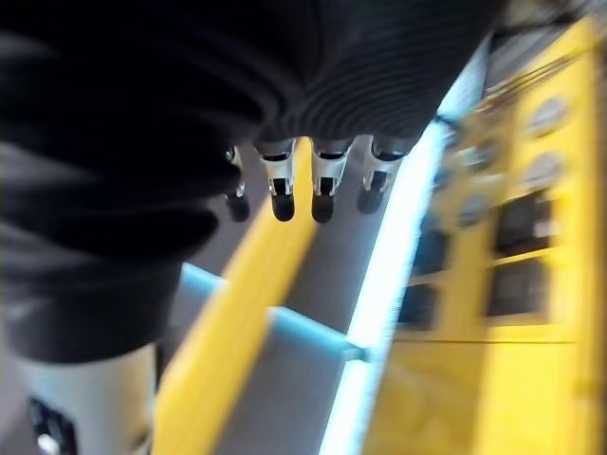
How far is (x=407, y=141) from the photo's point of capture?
108 mm

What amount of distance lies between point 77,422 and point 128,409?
20mm

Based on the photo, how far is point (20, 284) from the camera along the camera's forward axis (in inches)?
2.62

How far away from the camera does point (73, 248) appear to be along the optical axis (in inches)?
2.38

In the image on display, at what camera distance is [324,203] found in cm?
20.5

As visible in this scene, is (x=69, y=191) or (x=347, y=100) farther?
(x=347, y=100)

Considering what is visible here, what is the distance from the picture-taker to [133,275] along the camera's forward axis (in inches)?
2.76

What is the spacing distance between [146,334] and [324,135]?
0.082 meters

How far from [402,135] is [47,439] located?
0.202 meters

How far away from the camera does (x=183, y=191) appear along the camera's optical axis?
0.064m

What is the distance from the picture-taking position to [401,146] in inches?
4.46

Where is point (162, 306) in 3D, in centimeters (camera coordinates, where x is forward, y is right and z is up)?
(8.9, -3.8, -1.9)

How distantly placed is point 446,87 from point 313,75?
40 mm

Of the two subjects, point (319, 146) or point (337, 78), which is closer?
point (337, 78)

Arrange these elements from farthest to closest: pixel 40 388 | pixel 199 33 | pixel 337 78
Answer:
pixel 40 388, pixel 337 78, pixel 199 33

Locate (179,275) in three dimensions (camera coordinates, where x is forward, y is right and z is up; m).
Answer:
(0.087, -0.032, -0.010)

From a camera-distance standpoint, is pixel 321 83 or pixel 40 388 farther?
pixel 40 388

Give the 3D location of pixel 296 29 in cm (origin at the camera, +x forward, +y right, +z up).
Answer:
(6.0, 0.1, 4.3)

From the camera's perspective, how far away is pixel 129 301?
0.255 feet

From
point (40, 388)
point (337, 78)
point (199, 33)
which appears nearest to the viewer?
point (199, 33)

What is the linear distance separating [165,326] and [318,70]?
90 mm

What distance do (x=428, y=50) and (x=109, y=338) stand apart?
0.107 m

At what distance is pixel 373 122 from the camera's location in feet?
0.307
